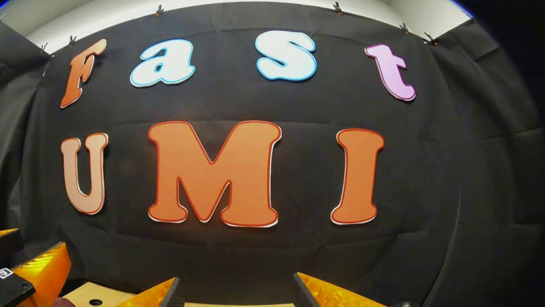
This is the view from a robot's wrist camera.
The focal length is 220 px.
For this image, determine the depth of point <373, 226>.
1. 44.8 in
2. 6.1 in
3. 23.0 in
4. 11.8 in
3
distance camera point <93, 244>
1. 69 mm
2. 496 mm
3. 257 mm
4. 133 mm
2
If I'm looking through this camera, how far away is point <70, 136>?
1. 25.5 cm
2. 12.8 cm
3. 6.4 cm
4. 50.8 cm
4
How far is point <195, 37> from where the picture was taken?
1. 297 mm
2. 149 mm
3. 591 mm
3
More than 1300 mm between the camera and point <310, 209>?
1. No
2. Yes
1
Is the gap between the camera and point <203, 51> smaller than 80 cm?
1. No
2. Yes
2
